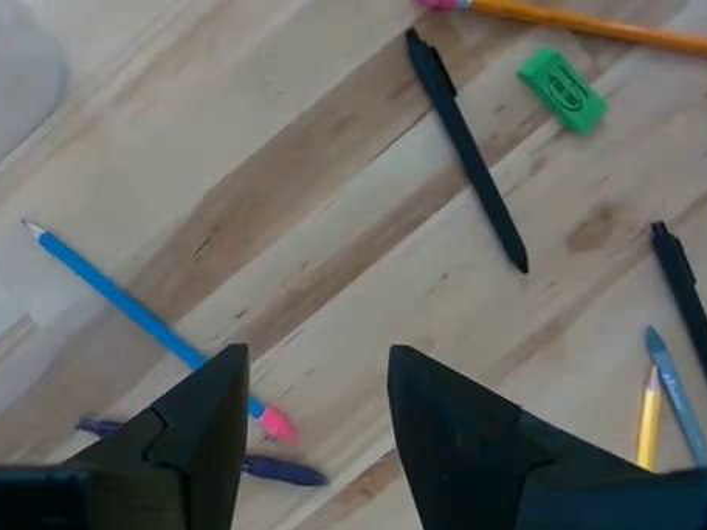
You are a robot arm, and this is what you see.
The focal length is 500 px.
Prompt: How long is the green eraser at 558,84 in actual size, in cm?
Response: It measures roughly 5.1 cm.

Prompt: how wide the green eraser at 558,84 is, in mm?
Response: Somewhere near 23 mm.

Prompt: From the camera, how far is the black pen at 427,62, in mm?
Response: Its depth is about 269 mm.

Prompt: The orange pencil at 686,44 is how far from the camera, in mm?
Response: The orange pencil at 686,44 sits about 275 mm away.

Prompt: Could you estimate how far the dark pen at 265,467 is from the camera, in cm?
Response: About 28.1 cm.

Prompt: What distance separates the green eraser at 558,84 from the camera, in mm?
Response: Depth: 273 mm.

